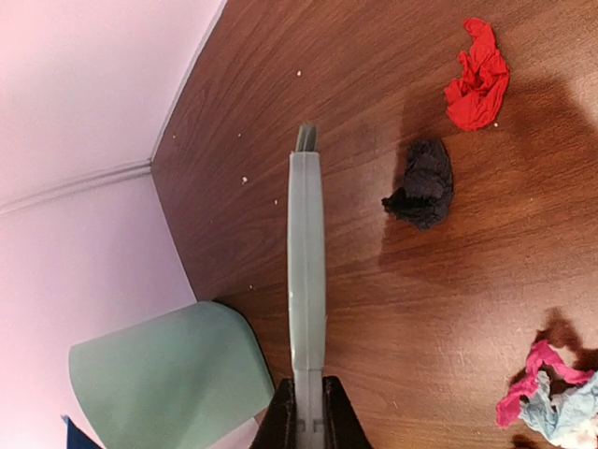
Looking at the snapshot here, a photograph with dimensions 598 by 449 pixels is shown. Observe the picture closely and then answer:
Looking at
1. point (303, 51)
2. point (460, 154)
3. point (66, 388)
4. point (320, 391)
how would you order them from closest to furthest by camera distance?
point (320, 391), point (460, 154), point (303, 51), point (66, 388)

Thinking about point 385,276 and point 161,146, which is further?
point 161,146

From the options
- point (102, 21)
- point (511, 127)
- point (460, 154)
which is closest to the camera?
point (511, 127)

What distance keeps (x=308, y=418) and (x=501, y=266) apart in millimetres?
142

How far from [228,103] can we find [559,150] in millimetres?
304

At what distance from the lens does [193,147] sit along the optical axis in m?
0.419

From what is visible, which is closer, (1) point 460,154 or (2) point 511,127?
(2) point 511,127

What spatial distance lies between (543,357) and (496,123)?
0.132m

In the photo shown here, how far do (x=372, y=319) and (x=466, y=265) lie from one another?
101mm

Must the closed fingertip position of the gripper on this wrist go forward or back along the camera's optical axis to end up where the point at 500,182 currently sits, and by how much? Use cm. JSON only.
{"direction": "forward", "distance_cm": 5.4}

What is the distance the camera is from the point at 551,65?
105 mm

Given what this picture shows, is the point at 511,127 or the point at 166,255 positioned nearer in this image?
the point at 511,127

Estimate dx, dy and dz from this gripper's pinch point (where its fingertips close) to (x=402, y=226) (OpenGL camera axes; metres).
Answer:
(0.064, 0.052, -0.111)

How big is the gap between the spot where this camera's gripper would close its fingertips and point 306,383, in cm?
1.8

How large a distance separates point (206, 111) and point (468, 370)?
15.03 inches

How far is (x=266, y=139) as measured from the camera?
0.288m

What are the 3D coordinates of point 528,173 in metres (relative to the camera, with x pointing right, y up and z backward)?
(0.114, 0.025, -0.132)

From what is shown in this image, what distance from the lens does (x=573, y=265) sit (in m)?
0.122

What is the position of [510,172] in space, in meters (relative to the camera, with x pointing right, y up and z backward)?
(0.108, 0.026, -0.140)

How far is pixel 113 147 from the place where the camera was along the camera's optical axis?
52.8 centimetres

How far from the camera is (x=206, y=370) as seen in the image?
37.3 cm

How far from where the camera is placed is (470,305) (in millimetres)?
177

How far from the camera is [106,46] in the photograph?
0.937 feet

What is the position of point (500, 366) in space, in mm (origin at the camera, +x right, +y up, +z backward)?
(130, -95, -167)

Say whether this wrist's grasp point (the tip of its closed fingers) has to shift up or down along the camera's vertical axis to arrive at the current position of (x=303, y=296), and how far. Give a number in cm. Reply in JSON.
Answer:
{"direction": "up", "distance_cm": 3.5}

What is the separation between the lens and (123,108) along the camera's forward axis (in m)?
0.427

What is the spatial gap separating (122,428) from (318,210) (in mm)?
387
